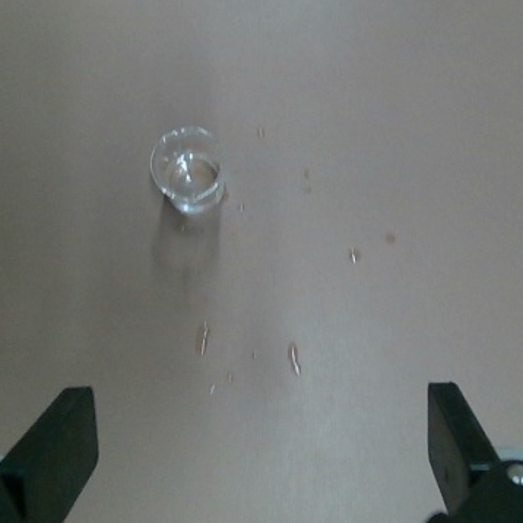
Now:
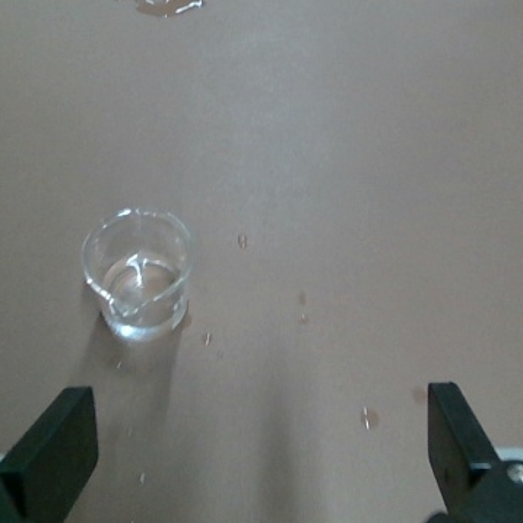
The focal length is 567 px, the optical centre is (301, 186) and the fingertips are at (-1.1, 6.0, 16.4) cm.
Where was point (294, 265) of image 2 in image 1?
[300, 149]
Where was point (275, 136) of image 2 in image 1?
[281, 39]
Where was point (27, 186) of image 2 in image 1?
[94, 101]
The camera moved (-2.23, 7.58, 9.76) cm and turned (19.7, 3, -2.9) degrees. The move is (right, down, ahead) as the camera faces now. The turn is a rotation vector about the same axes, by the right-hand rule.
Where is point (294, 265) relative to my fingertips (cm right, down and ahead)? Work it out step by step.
Match in image 1: (300, 149)
Lens distortion: small
With the camera's turn undone = (300, 149) rotated by (-19.7, -3, 2.9) degrees = (266, 347)
Disparity in y = 347 - 265 = 82 px
Pixels from centre = 347 - 186 = 161 px
Depth = (focal length * move down - pixels from centre * move ahead) / disparity = (567 * 7.58 - 161 * 9.76) / 82 = (4297.86 - 1571.36) / 82 = 2726.5 / 82 = 33.2 cm
Right of the camera = (x - centre x) * depth / focal length = (294 - 301) * 33.2 / 567 = -0.4 cm
Down from the camera = (y - centre y) * depth / focal length = (265 - 186) * 33.2 / 567 = 4.6 cm
From the fingertips = (right, down, depth) - fingertips = (-0.4, 4.6, 33.2) - (-1.1, 6.0, 16.4) = (0.7, -1.4, 16.8) cm
Would closing now pinch that exact spot? no
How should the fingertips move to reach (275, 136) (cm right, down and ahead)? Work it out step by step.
Match in image 1: (281, 39)
Lens distortion: small
With the camera's turn undone = (281, 39) rotated by (-19.7, -3, 2.9) degrees = (254, 236)
Disparity in y = 236 - 136 = 100 px
Pixels from centre = 236 - 186 = 50 px
Depth = (focal length * move down - pixels from centre * move ahead) / disparity = (567 * 7.58 - 50 * 9.76) / 100 = (4297.86 - 488) / 100 = 3809.86 / 100 = 38.1 cm
Right of the camera = (x - centre x) * depth / focal length = (275 - 301) * 38.1 / 567 = -1.7 cm
Down from the camera = (y - centre y) * depth / focal length = (136 - 186) * 38.1 / 567 = -3.4 cm
From the fingertips = (right, down, depth) - fingertips = (-1.7, -3.4, 38.1) - (-1.1, 6.0, 16.4) = (-0.6, -9.4, 21.7) cm
Would closing now pinch that exact spot? no
